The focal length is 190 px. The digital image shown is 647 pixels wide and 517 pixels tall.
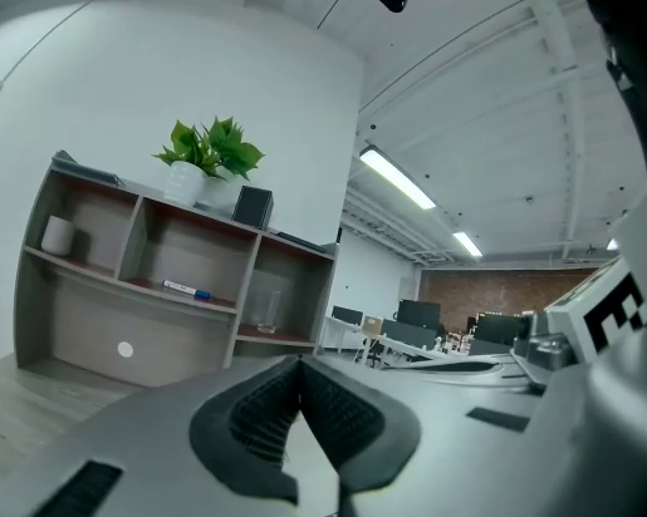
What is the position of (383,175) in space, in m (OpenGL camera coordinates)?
(0.628, 0.851, -1.845)

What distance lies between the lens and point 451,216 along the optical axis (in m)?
3.049

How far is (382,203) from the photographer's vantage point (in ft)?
10.352

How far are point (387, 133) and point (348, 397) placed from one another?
232.9 cm

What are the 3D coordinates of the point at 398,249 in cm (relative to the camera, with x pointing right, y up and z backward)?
(184.8, 23.3, -456.4)

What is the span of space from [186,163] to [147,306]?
41.1 centimetres

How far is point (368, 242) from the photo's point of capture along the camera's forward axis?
441.7cm

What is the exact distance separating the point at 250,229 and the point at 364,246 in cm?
406.7

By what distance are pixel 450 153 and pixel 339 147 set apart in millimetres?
1797

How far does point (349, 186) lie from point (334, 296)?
2.167 meters

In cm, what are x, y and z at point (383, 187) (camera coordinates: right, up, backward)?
(90.2, 104.3, -269.6)

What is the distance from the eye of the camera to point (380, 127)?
5.737 feet

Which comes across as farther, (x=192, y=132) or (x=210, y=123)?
(x=210, y=123)

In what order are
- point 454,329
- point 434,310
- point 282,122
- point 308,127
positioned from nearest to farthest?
point 282,122, point 308,127, point 434,310, point 454,329

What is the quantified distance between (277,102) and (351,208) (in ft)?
9.944

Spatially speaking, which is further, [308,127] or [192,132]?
[308,127]

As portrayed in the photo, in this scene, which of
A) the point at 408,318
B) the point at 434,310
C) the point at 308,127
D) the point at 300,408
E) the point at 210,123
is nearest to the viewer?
the point at 300,408

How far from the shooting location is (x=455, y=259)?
178.02 inches

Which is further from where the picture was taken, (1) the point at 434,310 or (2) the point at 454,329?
(2) the point at 454,329

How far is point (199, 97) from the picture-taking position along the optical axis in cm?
47.6

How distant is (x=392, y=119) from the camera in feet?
5.302

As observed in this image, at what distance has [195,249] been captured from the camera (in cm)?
48.4

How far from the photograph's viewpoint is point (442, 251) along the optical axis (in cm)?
423.9
